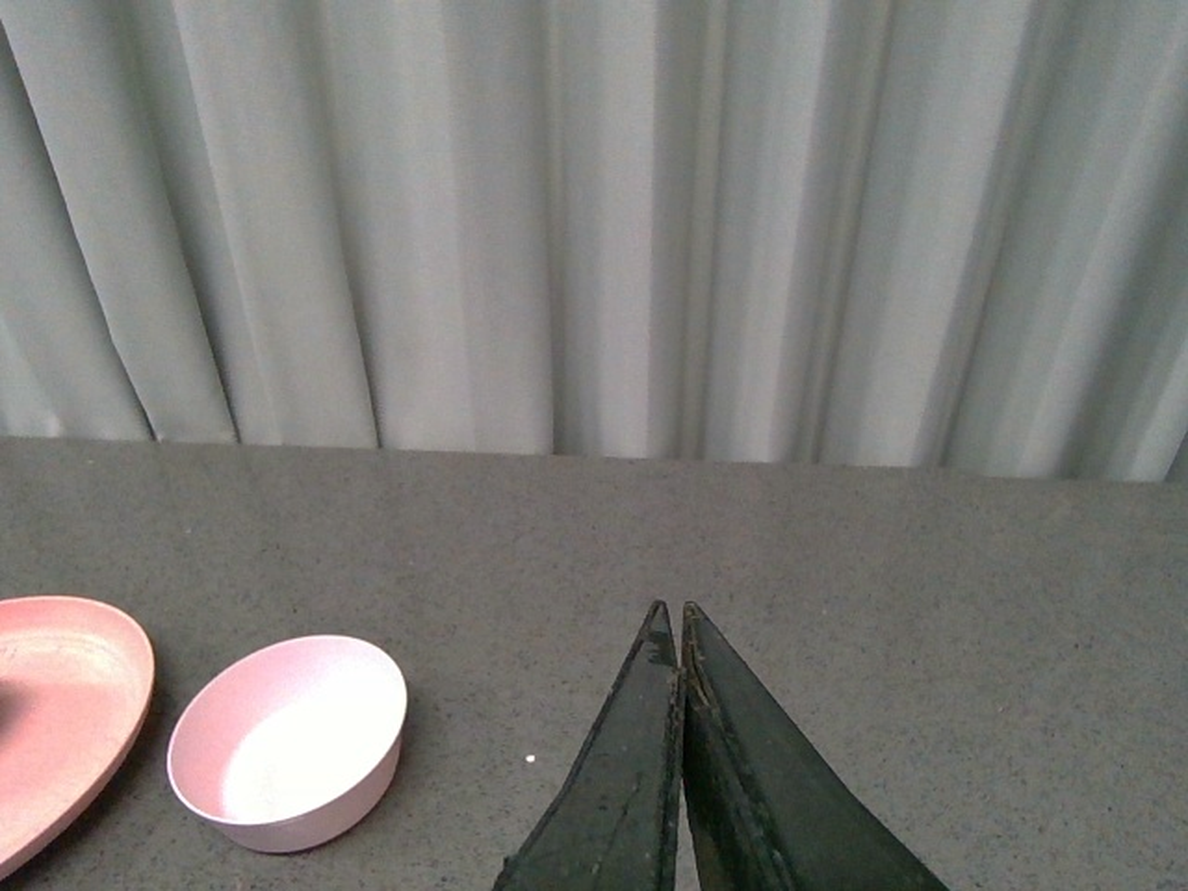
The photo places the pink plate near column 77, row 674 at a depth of 0.473 m.
